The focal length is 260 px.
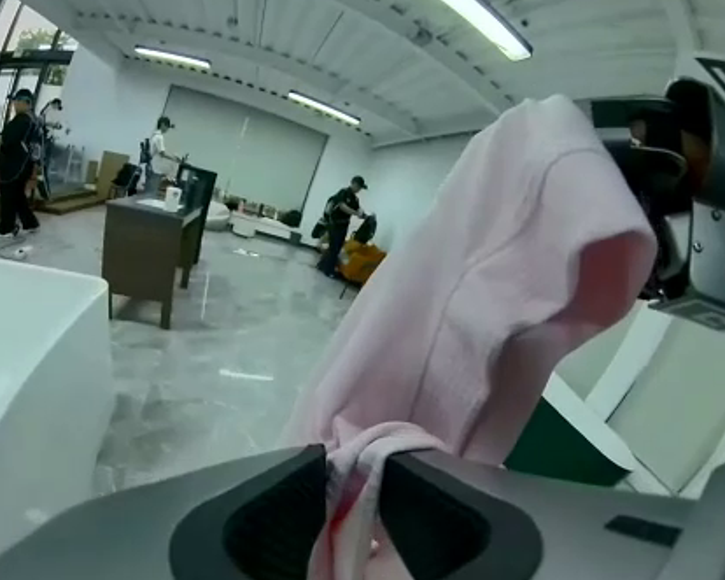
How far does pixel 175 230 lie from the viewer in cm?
135.7

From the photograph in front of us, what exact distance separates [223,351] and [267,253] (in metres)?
3.13

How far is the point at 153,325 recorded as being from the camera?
1504 mm

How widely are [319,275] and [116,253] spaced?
3.08m

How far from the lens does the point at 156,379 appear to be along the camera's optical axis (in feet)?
3.67

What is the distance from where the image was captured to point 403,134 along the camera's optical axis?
458.8 centimetres

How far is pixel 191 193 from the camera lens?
5.505 ft

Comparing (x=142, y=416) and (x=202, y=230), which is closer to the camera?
(x=142, y=416)

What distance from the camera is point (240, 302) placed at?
91.75 inches

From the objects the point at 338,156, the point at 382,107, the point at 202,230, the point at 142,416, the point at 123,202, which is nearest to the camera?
the point at 142,416

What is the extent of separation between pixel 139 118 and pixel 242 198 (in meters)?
2.70

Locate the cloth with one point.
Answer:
(358, 484)

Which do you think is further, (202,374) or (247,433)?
(202,374)

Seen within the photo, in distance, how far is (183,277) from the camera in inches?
83.24

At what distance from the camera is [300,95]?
352.0cm

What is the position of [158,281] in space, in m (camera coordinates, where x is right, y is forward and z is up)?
(-1.254, 1.398, 0.075)

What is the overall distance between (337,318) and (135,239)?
78.01 inches

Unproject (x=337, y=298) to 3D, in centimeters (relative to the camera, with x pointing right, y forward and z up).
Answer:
(-33.3, 347.2, -11.4)
